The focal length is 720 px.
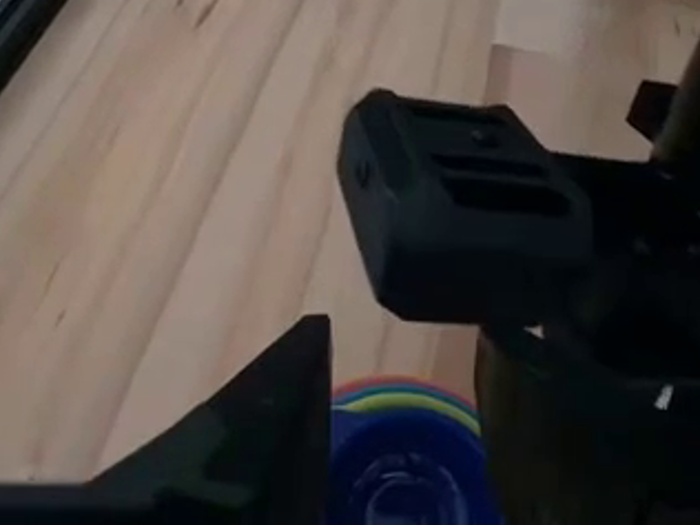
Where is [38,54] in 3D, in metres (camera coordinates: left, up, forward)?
(0.172, 0.115, 0.390)

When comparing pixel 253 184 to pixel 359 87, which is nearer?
pixel 253 184

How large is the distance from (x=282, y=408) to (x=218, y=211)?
27.2 centimetres

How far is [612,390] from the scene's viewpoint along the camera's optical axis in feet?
0.259

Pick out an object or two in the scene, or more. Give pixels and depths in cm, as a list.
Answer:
- blue bowl (402, 523): 20.7 cm

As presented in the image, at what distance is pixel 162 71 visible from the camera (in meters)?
0.385

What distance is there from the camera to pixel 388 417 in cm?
21.2

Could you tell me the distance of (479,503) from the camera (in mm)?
206

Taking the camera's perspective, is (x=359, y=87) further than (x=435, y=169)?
Yes

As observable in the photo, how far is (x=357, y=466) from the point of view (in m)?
0.209

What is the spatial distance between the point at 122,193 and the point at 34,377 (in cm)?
9.6

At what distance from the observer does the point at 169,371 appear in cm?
29.4

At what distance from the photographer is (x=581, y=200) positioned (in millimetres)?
115

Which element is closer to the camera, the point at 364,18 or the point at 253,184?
the point at 253,184

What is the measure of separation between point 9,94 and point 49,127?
0.116 feet

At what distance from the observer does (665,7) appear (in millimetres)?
426

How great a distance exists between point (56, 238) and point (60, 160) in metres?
0.047

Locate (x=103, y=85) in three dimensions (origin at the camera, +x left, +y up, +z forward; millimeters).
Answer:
(132, 95, 379)
